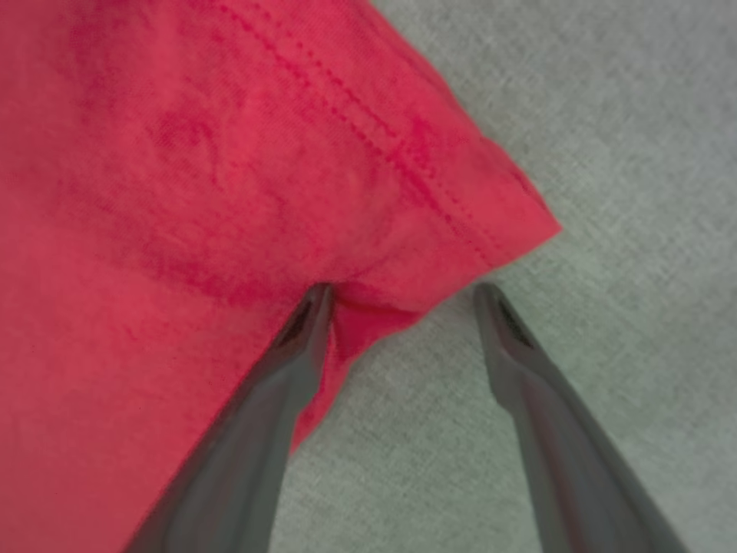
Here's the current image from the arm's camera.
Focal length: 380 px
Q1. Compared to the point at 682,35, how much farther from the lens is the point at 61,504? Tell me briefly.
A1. Around 3.2 cm deeper.

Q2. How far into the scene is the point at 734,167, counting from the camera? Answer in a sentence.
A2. I'd say 8.4 cm.

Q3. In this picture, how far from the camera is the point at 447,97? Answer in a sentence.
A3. That's 7.6 cm.

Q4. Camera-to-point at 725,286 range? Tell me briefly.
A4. Around 9.3 cm.

